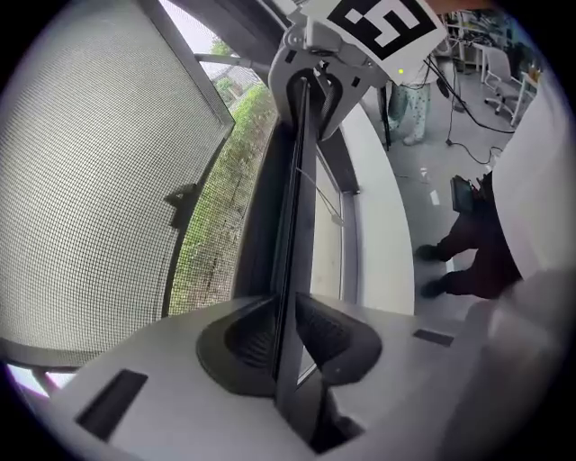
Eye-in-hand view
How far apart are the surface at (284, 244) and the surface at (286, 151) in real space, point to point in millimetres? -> 109
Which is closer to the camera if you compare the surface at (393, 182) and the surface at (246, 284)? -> surface at (246, 284)
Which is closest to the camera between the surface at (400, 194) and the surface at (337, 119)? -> surface at (337, 119)
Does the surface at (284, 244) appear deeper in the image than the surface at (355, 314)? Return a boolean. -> true
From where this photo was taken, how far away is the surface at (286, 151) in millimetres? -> 147
